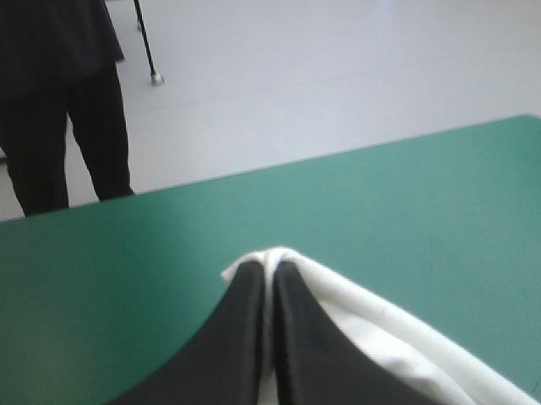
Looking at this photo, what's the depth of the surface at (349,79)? Roughly 255.5 cm.
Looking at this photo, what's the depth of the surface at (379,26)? Roughly 307.0 cm.
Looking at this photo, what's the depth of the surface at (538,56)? Roughly 267.1 cm.
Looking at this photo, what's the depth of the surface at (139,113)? Roughly 237.2 cm.
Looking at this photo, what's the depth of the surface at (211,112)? Roughly 235.3 cm.
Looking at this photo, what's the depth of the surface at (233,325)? Roughly 8.3 cm.
